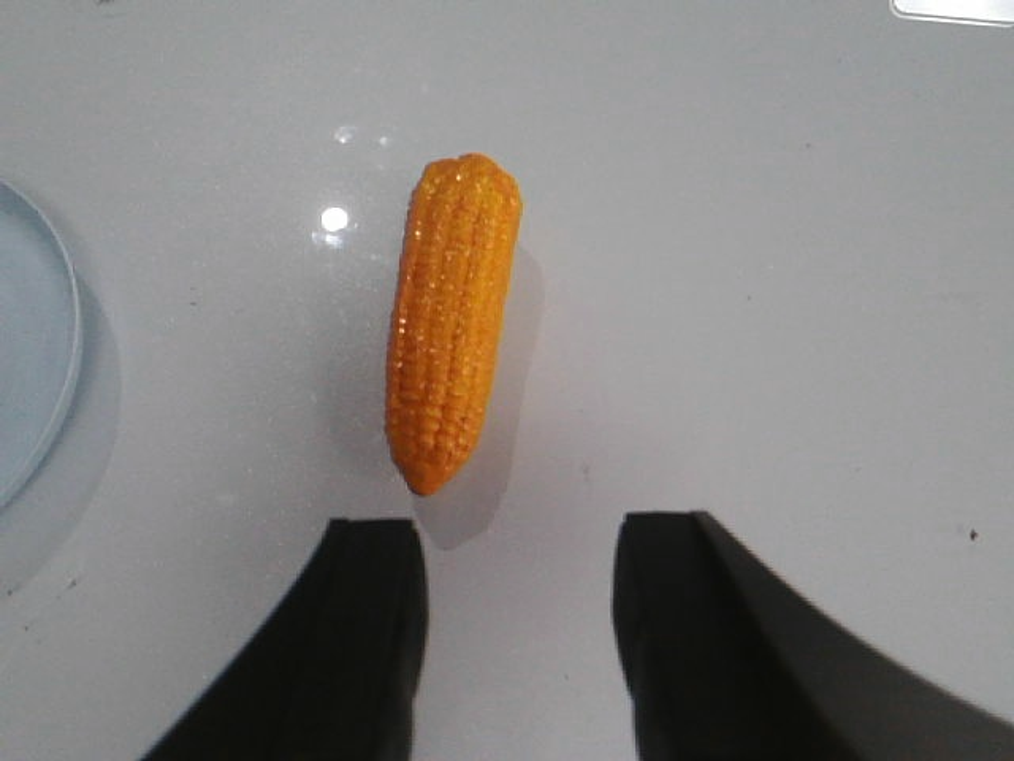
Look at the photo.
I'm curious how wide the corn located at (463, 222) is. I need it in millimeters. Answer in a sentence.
Side to side, the width of the corn located at (463, 222) is about 41 millimeters.
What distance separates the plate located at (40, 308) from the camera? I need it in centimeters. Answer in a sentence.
The plate located at (40, 308) appears at a camera distance of 33.7 centimeters.
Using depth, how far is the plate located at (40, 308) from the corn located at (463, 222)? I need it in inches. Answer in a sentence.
The plate located at (40, 308) and the corn located at (463, 222) sit about 7.4 inches from each other.
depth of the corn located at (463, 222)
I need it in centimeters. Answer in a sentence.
The corn located at (463, 222) sits 30.4 centimeters from the camera.
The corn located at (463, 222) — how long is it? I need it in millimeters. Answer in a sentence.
End to end, the corn located at (463, 222) spans about 138 millimeters.
